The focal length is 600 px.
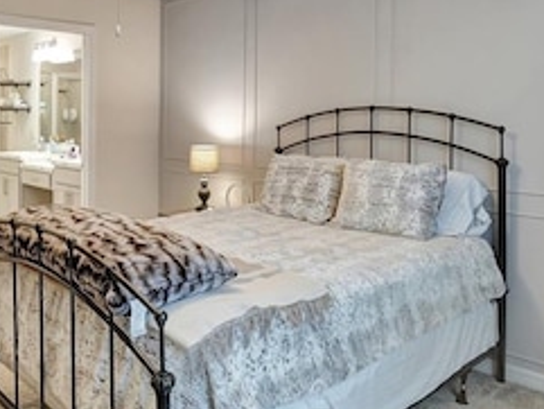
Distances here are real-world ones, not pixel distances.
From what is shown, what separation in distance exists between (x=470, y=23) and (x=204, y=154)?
2104 mm

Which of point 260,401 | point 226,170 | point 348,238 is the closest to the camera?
point 260,401

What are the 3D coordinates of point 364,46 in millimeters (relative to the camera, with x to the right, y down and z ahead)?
(591, -1059, 3966)

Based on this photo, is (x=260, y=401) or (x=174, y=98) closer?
(x=260, y=401)

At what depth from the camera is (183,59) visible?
17.1 ft

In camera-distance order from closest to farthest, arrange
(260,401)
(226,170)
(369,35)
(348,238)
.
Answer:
(260,401) < (348,238) < (369,35) < (226,170)

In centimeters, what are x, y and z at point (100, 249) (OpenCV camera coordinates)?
(-60, 15, 205)

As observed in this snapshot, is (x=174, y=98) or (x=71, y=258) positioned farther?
(x=174, y=98)

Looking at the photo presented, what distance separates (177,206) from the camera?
5497 millimetres

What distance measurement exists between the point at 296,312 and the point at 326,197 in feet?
5.36

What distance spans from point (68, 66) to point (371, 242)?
14.6ft

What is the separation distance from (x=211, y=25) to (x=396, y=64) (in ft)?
5.95

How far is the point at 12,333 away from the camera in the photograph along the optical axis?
2694mm

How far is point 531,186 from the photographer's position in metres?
3.40

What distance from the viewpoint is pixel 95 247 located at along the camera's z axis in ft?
6.80

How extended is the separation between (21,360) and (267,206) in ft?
5.99

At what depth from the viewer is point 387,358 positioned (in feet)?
8.45

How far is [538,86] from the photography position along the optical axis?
3302 mm

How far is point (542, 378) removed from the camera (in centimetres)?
348

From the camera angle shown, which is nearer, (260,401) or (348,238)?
(260,401)

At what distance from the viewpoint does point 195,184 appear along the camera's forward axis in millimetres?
5297

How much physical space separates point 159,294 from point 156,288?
0.07 feet

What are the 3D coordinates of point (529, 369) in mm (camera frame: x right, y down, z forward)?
(1340, 849, 3526)
